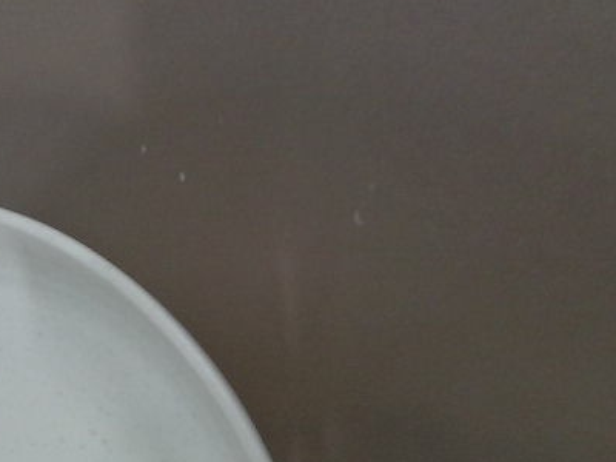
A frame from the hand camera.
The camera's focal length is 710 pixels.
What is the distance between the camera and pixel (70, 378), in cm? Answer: 18.9
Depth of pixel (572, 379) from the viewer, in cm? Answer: 18.7
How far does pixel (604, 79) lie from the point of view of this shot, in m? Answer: 0.179
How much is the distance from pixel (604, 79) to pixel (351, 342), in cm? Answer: 9.1
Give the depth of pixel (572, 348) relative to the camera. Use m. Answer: 0.186
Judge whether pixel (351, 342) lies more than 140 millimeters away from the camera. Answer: yep
